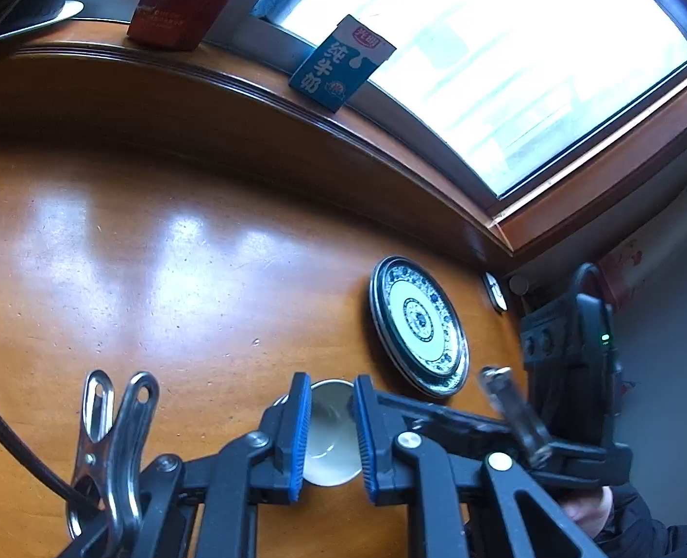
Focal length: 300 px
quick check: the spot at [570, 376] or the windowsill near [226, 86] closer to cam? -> The spot at [570, 376].
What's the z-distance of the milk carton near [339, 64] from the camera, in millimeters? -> Roughly 256 mm.
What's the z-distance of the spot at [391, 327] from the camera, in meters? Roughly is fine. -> Roughly 0.29 m.
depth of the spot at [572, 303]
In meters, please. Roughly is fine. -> Roughly 0.13 m.
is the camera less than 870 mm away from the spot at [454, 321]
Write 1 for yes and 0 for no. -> 1
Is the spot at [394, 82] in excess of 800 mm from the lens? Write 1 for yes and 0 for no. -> 0
